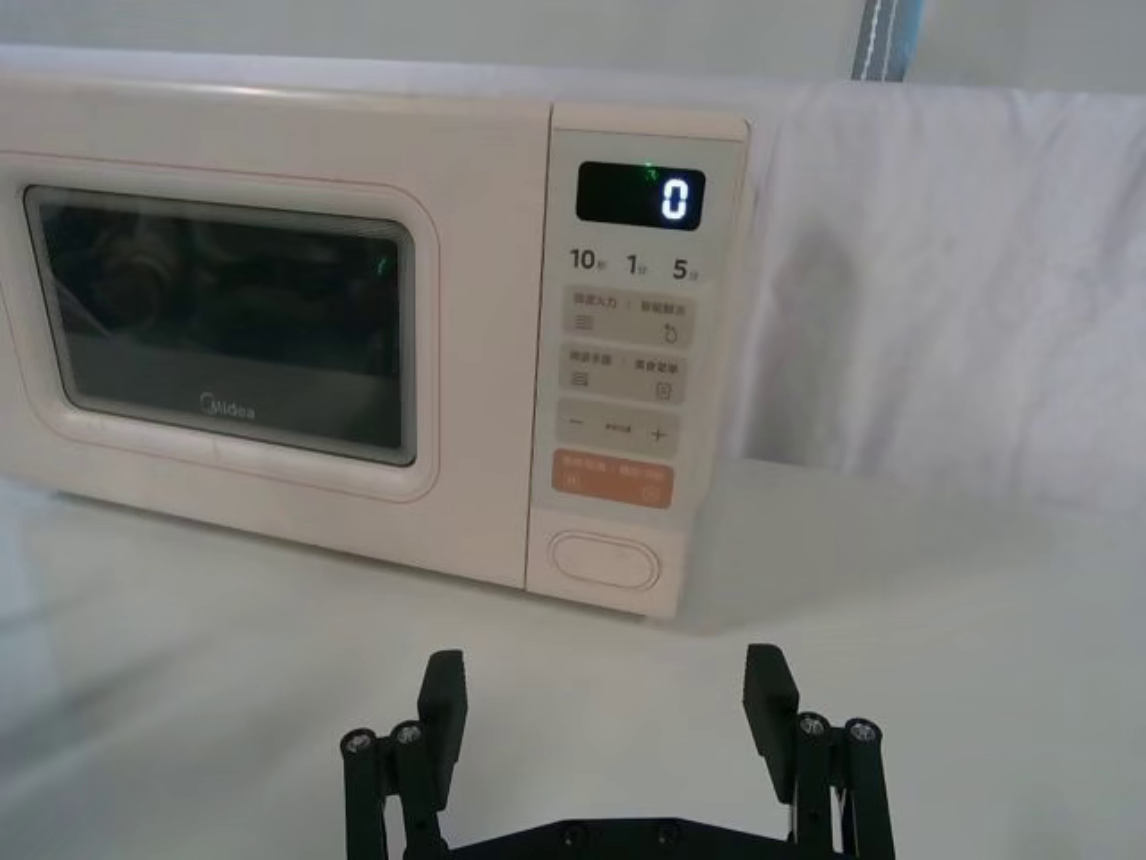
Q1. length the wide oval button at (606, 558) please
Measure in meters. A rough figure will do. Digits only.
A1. 0.06

